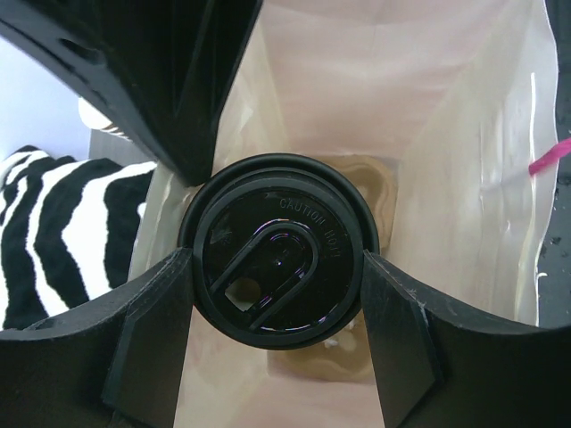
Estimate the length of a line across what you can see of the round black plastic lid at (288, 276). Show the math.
Real size ≈ 8.2 cm
Edges: (256, 157), (307, 345)
Size in the image = sqrt((307 - 256)^2 + (345 - 157)^2) = 195 px
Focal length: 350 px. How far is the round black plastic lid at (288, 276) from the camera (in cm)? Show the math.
Depth = focal length * real size / size in the image = 350 * 8.2 / 195 = 14.7 cm
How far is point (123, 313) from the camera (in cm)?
8.1
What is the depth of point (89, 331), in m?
0.066
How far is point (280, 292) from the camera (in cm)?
14.4
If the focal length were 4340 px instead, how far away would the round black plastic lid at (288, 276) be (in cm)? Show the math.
Depth = focal length * real size / size in the image = 4340 * 8.2 / 195 = 182.5 cm
